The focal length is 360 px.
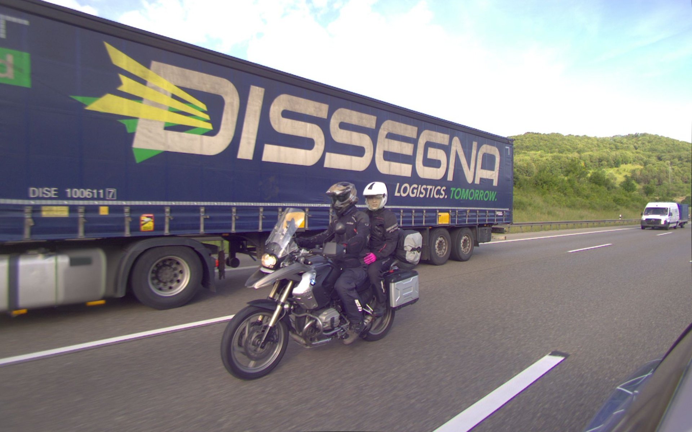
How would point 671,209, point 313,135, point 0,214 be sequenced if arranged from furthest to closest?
point 671,209
point 313,135
point 0,214

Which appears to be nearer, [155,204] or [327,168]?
[155,204]

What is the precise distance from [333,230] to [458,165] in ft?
25.1

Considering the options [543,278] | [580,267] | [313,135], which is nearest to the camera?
[313,135]

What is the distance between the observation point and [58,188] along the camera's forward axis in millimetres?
4548

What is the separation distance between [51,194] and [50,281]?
1.06m

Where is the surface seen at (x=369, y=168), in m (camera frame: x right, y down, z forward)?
(0.65, -0.95, 8.14)

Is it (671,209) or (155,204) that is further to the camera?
(671,209)

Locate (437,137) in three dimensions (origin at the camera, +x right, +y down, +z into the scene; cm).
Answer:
(265, -198, 985)

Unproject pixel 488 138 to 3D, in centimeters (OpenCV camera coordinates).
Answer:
(476, -230, 1159)

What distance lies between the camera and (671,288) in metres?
7.05

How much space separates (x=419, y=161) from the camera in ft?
30.5

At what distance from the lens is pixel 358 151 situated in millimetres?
7921

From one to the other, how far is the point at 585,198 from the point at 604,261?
57924 millimetres

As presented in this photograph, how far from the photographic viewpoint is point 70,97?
461 cm

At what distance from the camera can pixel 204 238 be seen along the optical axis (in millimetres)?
7317

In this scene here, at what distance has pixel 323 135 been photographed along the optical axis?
7.25m

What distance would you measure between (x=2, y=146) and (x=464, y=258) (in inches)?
416

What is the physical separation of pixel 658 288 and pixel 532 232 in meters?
20.2

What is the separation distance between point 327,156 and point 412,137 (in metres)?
2.83

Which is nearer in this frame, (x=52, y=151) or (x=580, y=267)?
(x=52, y=151)

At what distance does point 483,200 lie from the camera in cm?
1142

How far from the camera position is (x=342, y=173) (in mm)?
7601
